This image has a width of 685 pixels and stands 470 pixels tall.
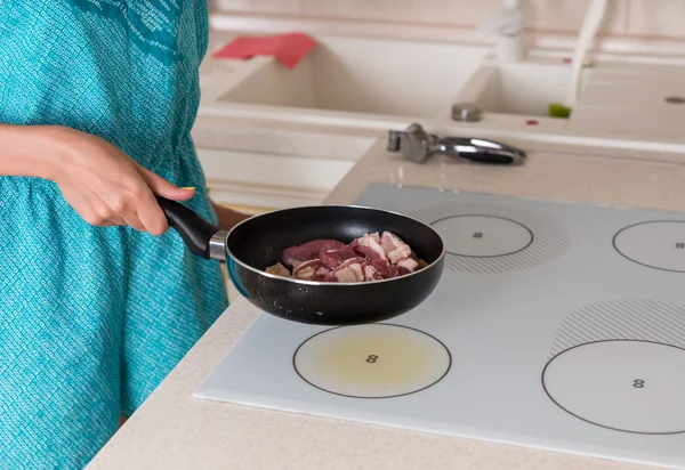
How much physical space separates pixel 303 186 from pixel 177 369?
697mm

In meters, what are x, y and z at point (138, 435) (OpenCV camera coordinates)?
(-0.15, 0.15, 0.68)

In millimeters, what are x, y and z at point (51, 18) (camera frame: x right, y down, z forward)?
(-266, -198, 843)

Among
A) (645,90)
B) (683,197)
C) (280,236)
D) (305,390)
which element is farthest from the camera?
(645,90)

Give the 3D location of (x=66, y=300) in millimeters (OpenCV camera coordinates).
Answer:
(-273, 65, 912)

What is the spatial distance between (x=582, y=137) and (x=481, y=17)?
559 millimetres

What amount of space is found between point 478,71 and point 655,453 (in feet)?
3.69

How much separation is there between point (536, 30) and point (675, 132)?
496mm

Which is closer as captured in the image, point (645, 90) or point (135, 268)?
point (135, 268)

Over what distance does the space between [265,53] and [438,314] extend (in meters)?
1.04

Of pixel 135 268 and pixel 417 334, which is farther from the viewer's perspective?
pixel 135 268

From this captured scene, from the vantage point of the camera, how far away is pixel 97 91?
2.89 ft

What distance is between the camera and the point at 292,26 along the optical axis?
1912 mm

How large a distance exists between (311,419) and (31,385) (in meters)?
0.34

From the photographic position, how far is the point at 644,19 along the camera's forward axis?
171 cm

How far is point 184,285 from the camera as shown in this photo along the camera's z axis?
40.4 inches

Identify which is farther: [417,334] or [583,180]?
[583,180]

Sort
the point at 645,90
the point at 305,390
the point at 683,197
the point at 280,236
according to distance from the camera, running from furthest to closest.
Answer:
the point at 645,90
the point at 683,197
the point at 280,236
the point at 305,390

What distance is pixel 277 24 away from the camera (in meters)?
1.92

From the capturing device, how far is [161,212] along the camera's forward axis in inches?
29.8

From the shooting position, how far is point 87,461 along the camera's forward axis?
94 centimetres

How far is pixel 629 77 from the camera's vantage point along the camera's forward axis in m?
1.63

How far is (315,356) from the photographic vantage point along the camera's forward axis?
2.57 feet
